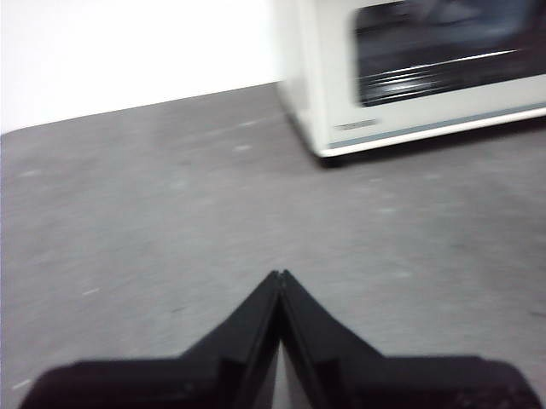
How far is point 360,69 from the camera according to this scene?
1.163ft

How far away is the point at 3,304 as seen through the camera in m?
0.312

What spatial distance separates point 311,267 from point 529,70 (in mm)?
295

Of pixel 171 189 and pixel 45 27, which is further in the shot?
pixel 45 27

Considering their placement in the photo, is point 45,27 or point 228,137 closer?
point 228,137

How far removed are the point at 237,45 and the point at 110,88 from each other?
231mm

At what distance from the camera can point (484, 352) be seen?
0.225m

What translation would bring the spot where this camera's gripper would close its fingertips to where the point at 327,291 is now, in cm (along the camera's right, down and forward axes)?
(3.4, 3.6, 14.6)

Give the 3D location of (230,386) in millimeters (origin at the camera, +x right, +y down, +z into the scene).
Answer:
(-8, 29, 62)

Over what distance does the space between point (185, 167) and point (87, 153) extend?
17.4 cm

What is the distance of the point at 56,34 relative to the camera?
614 millimetres

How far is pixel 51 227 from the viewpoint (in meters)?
0.398

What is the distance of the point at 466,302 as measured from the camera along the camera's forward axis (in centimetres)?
25.6

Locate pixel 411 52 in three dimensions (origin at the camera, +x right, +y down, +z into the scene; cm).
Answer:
(12.0, -13.9, 35.3)

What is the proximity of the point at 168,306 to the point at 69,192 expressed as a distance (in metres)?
0.252

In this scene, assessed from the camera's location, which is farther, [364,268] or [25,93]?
[25,93]

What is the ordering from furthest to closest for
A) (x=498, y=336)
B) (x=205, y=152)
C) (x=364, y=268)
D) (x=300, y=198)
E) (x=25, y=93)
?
(x=25, y=93)
(x=205, y=152)
(x=300, y=198)
(x=364, y=268)
(x=498, y=336)

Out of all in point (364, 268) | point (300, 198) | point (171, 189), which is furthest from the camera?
point (171, 189)

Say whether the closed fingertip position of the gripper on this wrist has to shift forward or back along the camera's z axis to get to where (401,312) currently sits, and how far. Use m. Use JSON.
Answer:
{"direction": "forward", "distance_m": 0.123}

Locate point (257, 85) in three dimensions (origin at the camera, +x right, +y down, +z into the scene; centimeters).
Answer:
(-4.1, -21.9, 71.0)

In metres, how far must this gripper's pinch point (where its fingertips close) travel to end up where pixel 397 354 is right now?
0.136

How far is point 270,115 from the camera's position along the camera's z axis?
0.580 metres

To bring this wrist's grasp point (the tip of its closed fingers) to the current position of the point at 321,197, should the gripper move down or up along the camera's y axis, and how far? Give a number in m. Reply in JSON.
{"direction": "up", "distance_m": 0.035}

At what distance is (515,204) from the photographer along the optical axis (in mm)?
333

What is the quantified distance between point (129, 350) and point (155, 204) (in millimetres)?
182

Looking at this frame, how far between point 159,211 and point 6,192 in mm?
230

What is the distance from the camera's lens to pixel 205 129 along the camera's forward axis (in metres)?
0.567
